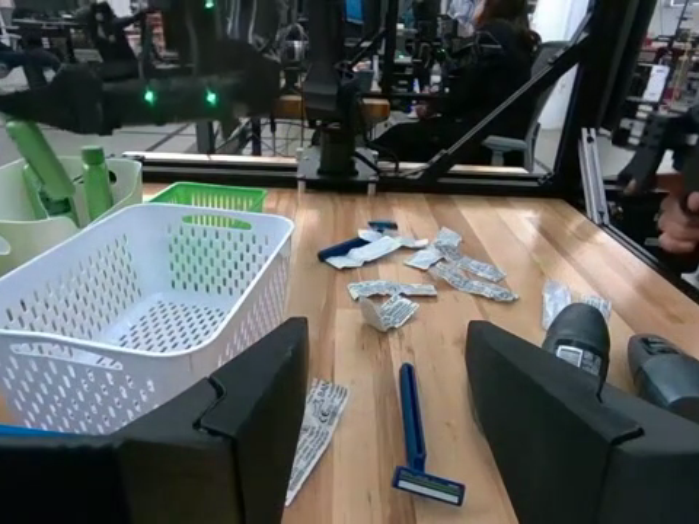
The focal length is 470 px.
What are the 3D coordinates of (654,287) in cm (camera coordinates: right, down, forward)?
(30.7, 2.6, 47.2)

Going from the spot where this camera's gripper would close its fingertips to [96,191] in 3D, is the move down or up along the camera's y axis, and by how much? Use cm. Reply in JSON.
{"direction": "up", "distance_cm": 9.8}

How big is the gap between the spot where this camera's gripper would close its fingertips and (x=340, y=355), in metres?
0.234

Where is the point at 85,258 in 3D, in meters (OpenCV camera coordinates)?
(-0.196, -0.003, 0.346)

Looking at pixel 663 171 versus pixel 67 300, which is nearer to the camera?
pixel 67 300

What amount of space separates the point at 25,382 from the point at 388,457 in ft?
0.659

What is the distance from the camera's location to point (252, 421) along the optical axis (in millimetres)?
64

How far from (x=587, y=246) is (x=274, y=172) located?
449 mm

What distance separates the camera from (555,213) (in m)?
0.667

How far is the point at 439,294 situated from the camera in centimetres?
43.5

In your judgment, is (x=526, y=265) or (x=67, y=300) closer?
(x=67, y=300)

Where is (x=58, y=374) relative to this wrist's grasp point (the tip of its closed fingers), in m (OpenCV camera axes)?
(-0.164, 0.040, 0.137)

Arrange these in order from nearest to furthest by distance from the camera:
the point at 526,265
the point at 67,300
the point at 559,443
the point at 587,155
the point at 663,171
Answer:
the point at 559,443
the point at 67,300
the point at 663,171
the point at 526,265
the point at 587,155

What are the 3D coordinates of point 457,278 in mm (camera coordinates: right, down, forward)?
(108, 17, 473)

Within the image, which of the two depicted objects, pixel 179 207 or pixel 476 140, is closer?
pixel 179 207

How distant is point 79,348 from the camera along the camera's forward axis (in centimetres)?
23.3

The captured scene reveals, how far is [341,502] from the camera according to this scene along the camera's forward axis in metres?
0.232

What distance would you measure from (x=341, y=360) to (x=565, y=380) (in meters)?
0.268

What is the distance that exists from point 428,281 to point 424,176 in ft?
0.993

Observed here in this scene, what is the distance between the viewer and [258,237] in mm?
402

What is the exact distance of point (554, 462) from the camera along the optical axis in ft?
0.231

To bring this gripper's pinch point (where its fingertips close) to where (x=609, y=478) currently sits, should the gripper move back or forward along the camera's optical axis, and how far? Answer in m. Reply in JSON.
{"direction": "back", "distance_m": 0.051}

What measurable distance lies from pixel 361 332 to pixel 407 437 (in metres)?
0.107

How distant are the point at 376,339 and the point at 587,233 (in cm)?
38.0

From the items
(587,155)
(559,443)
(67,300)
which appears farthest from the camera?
(587,155)

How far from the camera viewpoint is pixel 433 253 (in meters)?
0.526

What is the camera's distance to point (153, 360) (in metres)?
0.236
